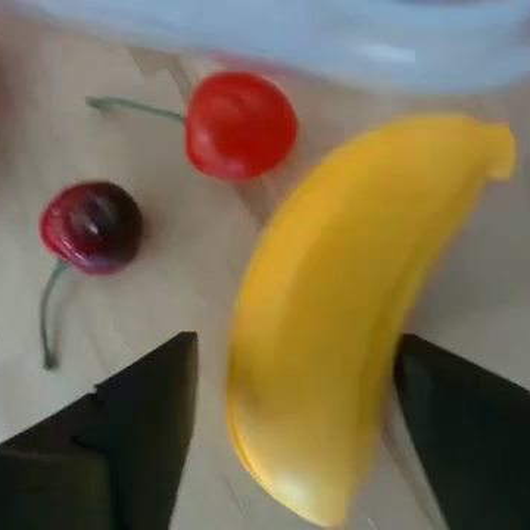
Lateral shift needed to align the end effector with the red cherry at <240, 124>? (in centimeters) left: 1.3
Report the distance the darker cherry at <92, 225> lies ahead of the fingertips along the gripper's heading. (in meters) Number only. 0.009
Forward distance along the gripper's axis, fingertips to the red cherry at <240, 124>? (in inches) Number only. 0.4
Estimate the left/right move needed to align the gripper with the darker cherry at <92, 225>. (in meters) left: 0.047
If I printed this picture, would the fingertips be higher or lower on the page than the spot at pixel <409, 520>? higher
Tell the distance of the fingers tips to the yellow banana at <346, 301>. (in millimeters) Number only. 26
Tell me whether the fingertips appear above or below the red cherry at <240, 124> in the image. below
